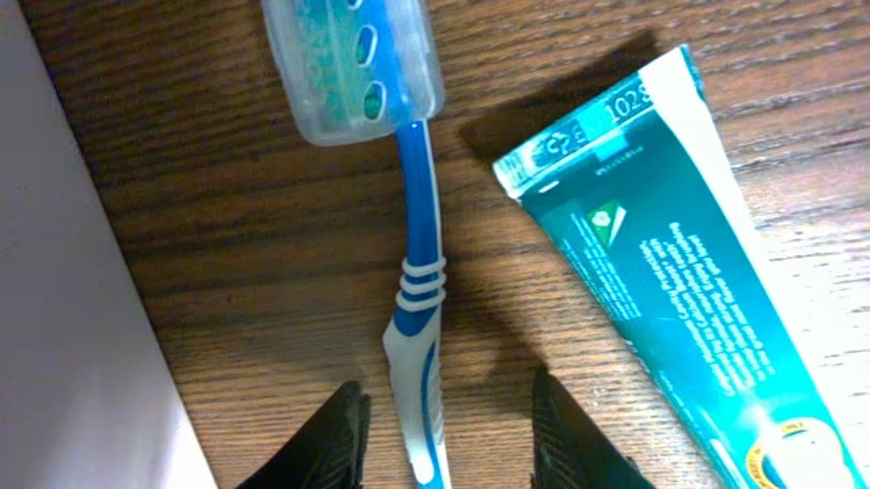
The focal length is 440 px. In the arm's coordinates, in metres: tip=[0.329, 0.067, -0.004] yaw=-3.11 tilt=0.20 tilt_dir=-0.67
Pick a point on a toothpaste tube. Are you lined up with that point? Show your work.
Toothpaste tube: pixel (680, 273)
Going straight down, the gripper lands at: (432, 395)
Error right in the picture ≈ 0.041 m
Error up in the picture ≈ 0.036 m
Picture right, in the arm's axes = (cos(yaw), sin(yaw)) = (cos(-3.11), sin(-3.11)) = (-1.000, -0.032)
Picture up, in the arm's axes = (-sin(yaw), cos(yaw)) = (0.032, -1.000)
Move = error right × picture right + error up × picture up = 0.041 × (-1.000, -0.032) + 0.036 × (0.032, -1.000) = (-0.040, -0.037) m
New position = tip + move = (0.329, 0.067) + (-0.040, -0.037) = (0.289, 0.030) m
Length of the move = √((-0.040)² + (-0.037)²) = 0.054 m
Lined up (within 0.02 m)? 0.054 ≥ 0.02, so no
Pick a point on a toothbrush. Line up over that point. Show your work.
Toothbrush: pixel (411, 231)
Going straight down, the gripper lands at: (432, 395)
Error right in the picture ≈ -0.005 m
Error up in the picture ≈ 0.038 m
Picture right, in the arm's axes = (cos(yaw), sin(yaw)) = (cos(-3.11), sin(-3.11)) = (-1.000, -0.032)
Picture up, in the arm's axes = (-sin(yaw), cos(yaw)) = (0.032, -1.000)
Move = error right × picture right + error up × picture up = -0.005 × (-1.000, -0.032) + 0.038 × (0.032, -1.000) = (0.006, -0.038) m
New position = tip + move = (0.329, 0.067) + (0.006, -0.038) = (0.335, 0.029) m
Length of the move = √(0.006² + (-0.038)²) = 0.038 m
Already lined up (within 0.02 m)? 0.038 ≥ 0.02, so no
